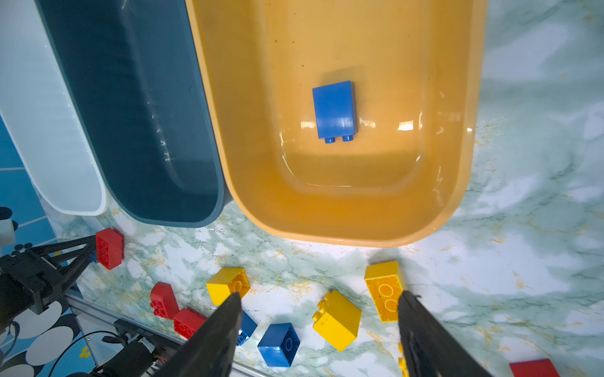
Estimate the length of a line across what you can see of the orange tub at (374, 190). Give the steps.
Physical size ≈ 16.0 cm
Edges: (212, 123), (475, 123)
Apparent size = 475 - 212 = 263 px
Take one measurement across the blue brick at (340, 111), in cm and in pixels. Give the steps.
Physical size ≈ 3.2 cm
Edges: (315, 114), (355, 110)
Apparent size = √((355 - 315)² + (114 - 110)²) = 40 px
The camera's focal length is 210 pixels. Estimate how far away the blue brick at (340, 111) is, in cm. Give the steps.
Distance = focal length × physical size / apparent size = 210 × 3.2 / 40 = 16.8 cm
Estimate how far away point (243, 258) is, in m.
0.282
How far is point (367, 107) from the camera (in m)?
0.175
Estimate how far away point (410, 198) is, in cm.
16.6
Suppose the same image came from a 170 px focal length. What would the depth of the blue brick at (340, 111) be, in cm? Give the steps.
Distance = focal length × physical size / apparent size = 170 × 3.2 / 40 = 13.6 cm
